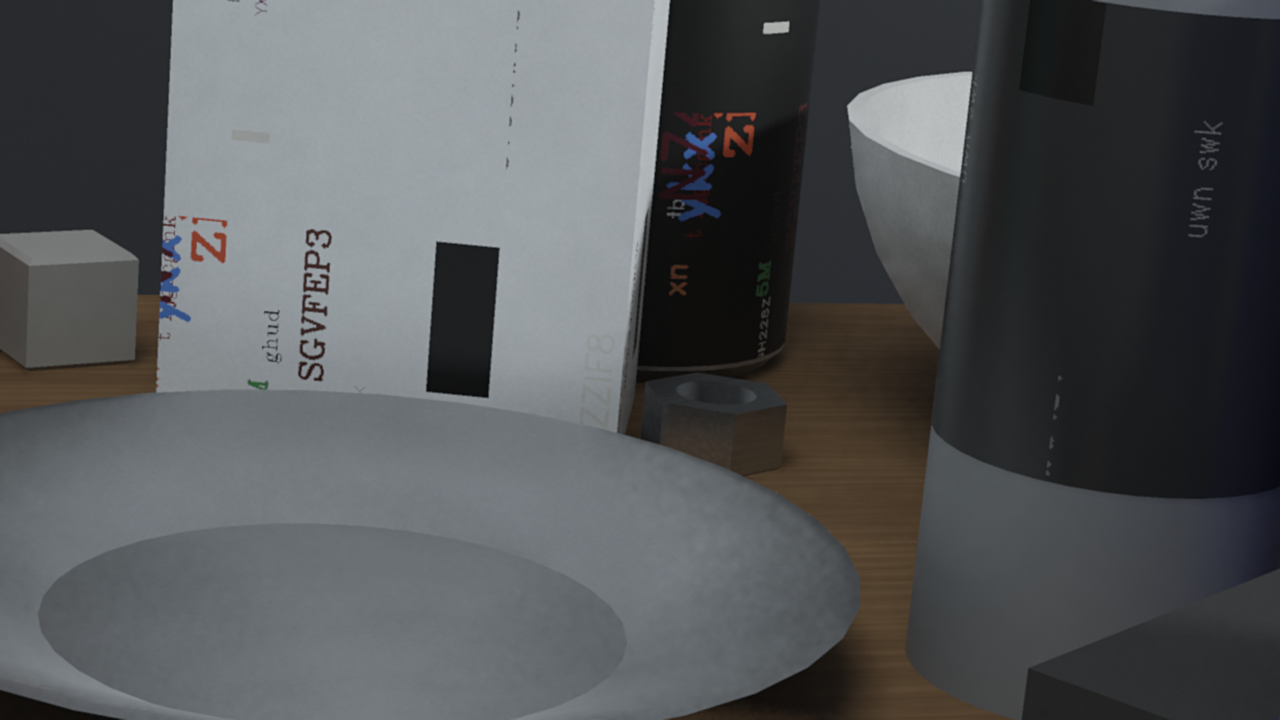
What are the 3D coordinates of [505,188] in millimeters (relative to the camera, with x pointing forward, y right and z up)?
(542, -25, 32)

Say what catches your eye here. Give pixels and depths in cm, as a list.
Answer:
- nut (717, 420): 56.5 cm

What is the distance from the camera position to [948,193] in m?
0.541

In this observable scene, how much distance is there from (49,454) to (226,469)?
32mm

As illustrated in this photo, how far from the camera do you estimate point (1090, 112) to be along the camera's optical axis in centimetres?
43.1

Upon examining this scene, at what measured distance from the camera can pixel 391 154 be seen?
21.33 inches

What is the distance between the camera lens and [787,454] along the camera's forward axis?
587 mm

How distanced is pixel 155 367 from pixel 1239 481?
0.256 m

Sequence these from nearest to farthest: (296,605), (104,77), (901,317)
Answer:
(296,605) < (901,317) < (104,77)

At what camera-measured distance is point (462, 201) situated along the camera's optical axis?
0.543 metres

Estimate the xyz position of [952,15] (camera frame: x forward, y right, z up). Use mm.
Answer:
(1002, 109, 120)

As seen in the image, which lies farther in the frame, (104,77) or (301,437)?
(104,77)

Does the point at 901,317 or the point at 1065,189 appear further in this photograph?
the point at 901,317

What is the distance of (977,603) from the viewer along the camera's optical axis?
0.458 m

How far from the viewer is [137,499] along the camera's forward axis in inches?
19.65

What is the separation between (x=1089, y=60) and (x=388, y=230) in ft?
0.541

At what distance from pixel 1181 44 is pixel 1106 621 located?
9.1 cm

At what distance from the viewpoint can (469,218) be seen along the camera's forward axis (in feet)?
1.785
